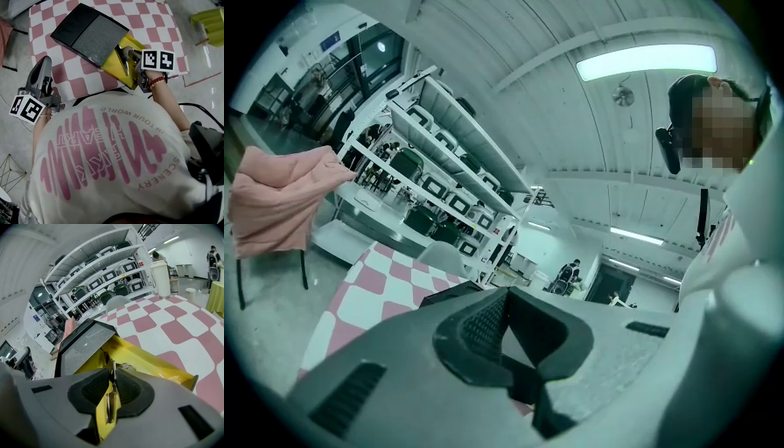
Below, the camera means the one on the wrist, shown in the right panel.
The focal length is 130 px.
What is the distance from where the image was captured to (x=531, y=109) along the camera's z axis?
165.7 centimetres

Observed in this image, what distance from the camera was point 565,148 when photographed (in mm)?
2043

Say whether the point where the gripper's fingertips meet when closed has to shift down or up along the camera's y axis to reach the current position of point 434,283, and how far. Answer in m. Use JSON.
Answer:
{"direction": "down", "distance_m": 0.139}

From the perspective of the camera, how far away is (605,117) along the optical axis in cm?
116.5

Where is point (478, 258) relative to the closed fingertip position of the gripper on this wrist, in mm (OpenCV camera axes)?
(-411, 463, 1793)

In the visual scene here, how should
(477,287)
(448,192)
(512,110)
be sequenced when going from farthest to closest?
(512,110) → (448,192) → (477,287)

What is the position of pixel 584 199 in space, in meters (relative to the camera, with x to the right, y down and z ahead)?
(1.964, -0.613, 2.962)

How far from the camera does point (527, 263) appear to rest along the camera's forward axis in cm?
539.9

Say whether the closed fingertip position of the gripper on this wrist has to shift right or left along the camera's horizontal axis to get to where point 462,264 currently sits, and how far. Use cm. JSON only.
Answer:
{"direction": "left", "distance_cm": 32.8}

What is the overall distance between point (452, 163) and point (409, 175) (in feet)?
1.483

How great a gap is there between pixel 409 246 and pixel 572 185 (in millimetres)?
3210

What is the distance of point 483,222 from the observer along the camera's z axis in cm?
169.9

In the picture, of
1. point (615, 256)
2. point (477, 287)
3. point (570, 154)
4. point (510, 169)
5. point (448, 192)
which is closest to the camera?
point (477, 287)

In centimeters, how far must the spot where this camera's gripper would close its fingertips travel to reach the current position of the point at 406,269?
40.0

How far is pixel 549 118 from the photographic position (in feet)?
5.490

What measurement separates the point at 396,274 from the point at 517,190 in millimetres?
2008

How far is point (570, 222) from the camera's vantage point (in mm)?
4069

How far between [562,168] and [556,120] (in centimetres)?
105.5

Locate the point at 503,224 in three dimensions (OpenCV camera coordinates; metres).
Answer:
(-0.029, 0.010, 1.996)

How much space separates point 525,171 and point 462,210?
65.35 inches

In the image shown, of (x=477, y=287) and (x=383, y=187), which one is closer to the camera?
(x=477, y=287)

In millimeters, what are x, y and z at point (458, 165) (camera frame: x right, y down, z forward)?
(-446, -558, 1173)

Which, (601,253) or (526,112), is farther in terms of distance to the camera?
(601,253)

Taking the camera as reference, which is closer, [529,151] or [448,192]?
[448,192]

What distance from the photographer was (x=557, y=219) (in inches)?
195.32

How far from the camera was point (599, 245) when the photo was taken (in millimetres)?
4007

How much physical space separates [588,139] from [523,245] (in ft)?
15.863
